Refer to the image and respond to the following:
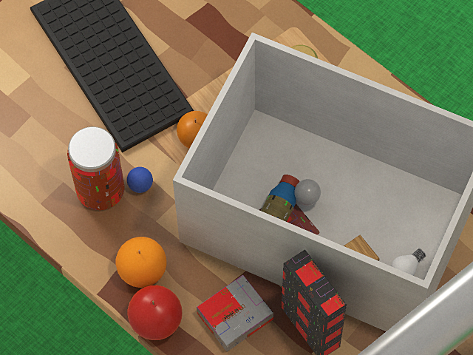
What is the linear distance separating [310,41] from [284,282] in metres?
0.473

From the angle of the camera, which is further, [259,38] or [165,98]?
[165,98]

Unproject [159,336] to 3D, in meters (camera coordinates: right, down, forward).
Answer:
(-0.111, 0.229, 2.250)

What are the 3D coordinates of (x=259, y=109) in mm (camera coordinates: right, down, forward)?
(36, -106, 2443)

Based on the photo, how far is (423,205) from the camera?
7.796 ft

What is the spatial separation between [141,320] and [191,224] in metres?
0.158

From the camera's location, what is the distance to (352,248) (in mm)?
2296

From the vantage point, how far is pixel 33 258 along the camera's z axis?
3.337 m

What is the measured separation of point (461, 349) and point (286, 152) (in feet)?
1.334

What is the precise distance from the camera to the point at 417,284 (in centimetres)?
209.0

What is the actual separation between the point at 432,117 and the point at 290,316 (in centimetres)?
35.9

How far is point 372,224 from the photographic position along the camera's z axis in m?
2.364

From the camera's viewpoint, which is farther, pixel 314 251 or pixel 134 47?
pixel 134 47

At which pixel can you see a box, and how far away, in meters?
(312, 304), 2.132 meters

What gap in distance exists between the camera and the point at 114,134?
2.421m

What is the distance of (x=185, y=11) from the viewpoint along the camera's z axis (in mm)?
2530

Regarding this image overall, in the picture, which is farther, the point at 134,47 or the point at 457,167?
the point at 134,47

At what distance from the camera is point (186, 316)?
2.308 meters
